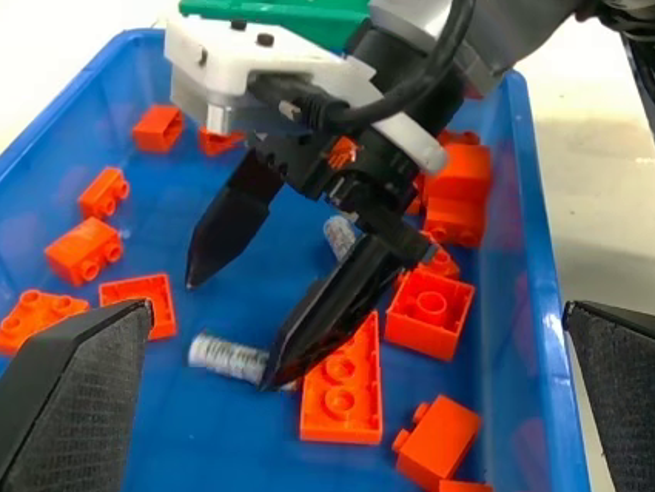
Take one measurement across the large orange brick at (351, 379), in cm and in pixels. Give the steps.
Actual size ≈ 2.9 cm
Edge pixels: (302, 379), (379, 379)
Apparent size = 379 - 302 = 77 px
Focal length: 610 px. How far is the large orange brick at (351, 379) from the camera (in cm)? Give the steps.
Distance = focal length × actual size / apparent size = 610 × 2.9 / 77 = 23.0 cm
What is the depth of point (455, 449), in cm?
21.2
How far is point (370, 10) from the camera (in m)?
0.22
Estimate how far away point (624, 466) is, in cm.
8.2
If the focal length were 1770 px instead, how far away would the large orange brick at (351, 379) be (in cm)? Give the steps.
Distance = focal length × actual size / apparent size = 1770 × 2.9 / 77 = 66.7 cm
